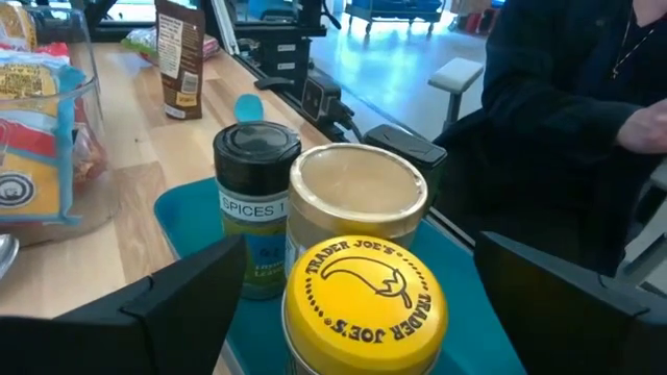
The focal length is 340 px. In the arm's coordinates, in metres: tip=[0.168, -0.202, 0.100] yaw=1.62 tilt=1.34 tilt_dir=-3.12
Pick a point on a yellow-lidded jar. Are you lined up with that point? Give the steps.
Yellow-lidded jar: pixel (359, 298)
Where the gripper would land if it went straight down: (366, 249)
Error right in the image ≈ -0.004 m
Error up in the image ≈ -0.020 m
Image right, in the arm's axes = (cos(yaw), sin(yaw)) = (cos(1.62), sin(1.62)) = (-0.049, 0.999)
Image up, in the arm's axes = (-sin(yaw), cos(yaw)) = (-0.999, -0.049)
Move = error right * image right + error up * image up = -0.004 * (-0.049, 0.999) + (-0.020) * (-0.999, -0.049) = (0.020, -0.003) m
New position = tip + move = (0.168, -0.202) + (0.020, -0.003) = (0.188, -0.205) m
Length of the move = sqrt(0.020^2 + (-0.003)^2) = 0.02022 m
Lined up (within 0.02 m)? 0.02022 >= 0.02, so no
